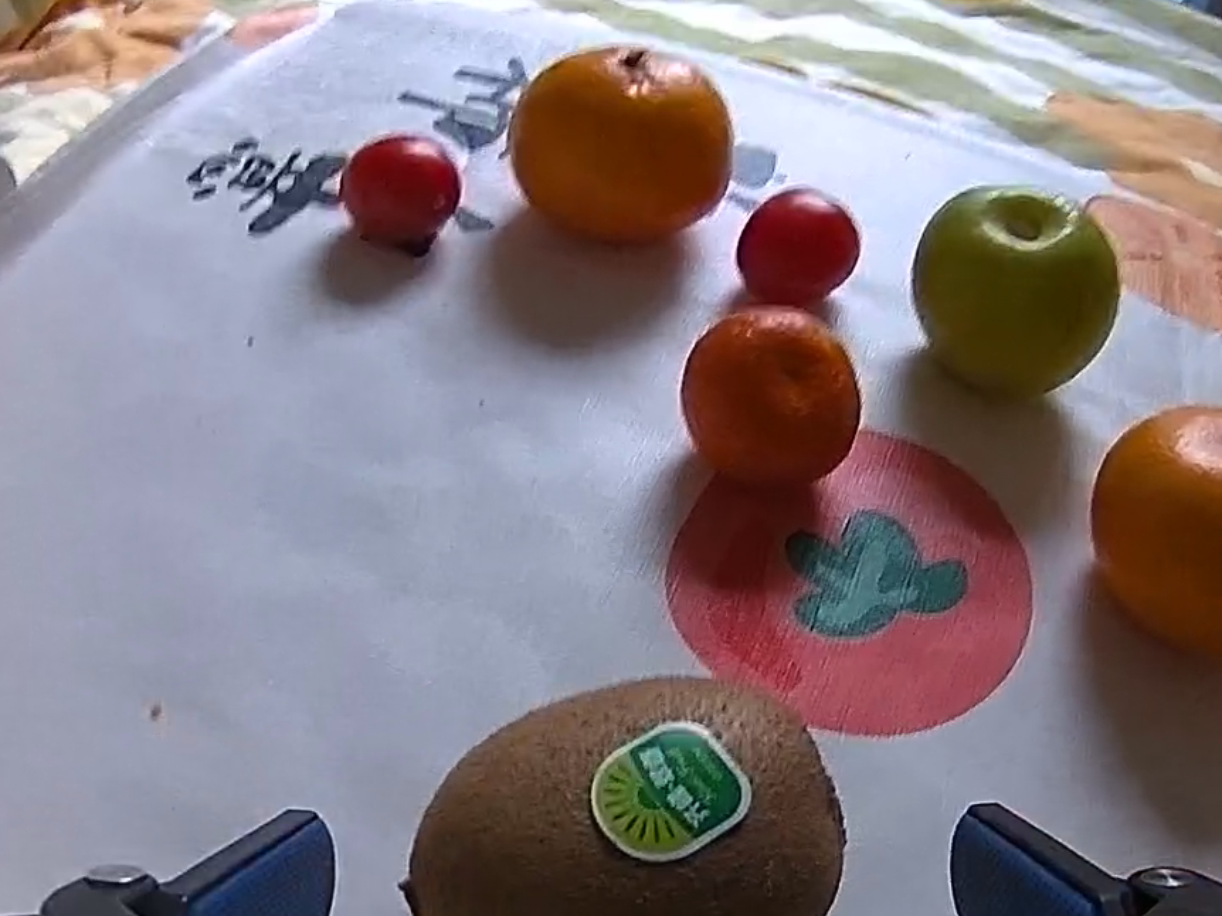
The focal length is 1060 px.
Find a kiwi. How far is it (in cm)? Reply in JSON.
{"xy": [525, 901], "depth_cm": 12.8}
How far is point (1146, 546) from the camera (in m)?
0.199
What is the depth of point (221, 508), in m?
0.211
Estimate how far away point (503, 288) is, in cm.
26.5
